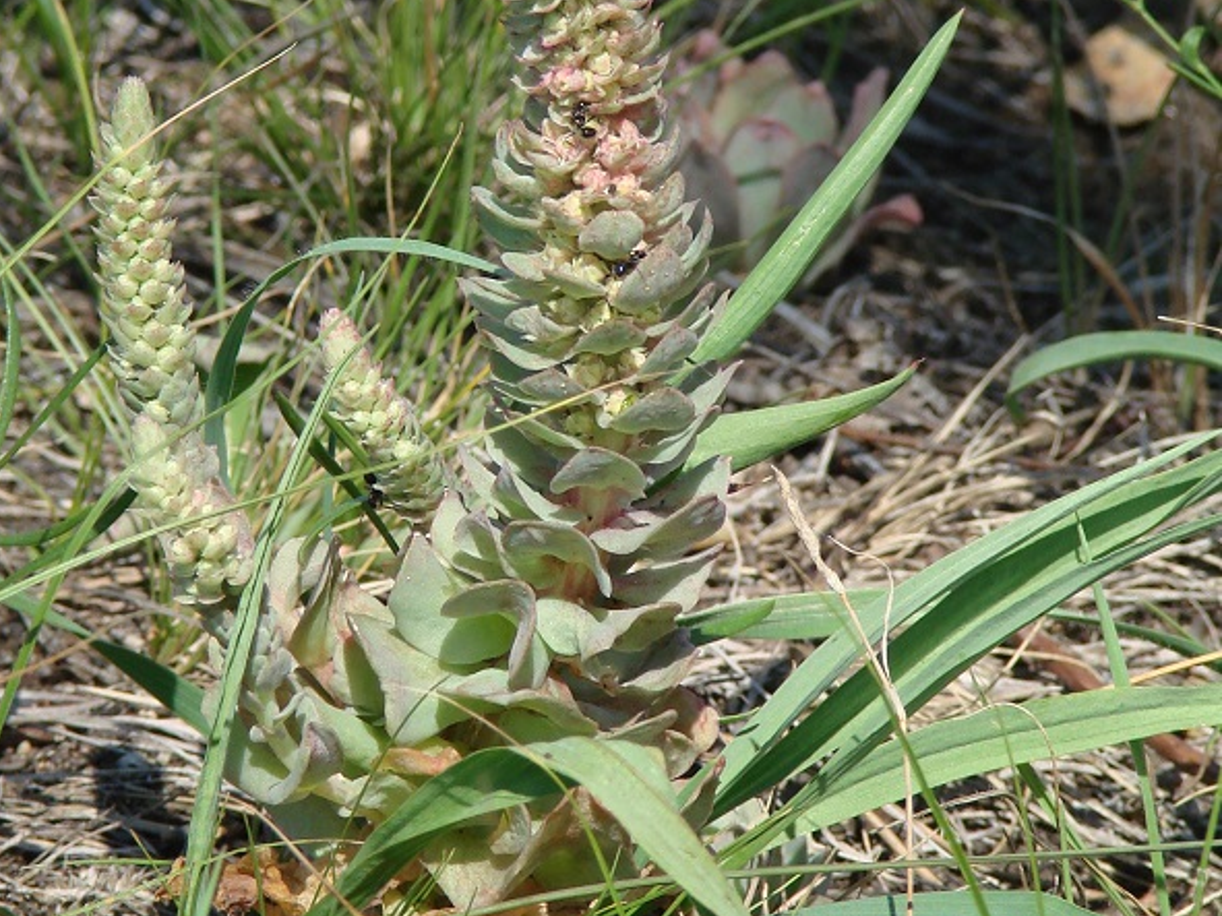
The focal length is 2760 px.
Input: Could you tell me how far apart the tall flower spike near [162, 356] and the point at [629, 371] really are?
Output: 71 millimeters
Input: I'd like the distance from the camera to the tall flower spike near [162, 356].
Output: 420 millimeters
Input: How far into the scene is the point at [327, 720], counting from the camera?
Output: 443 millimeters
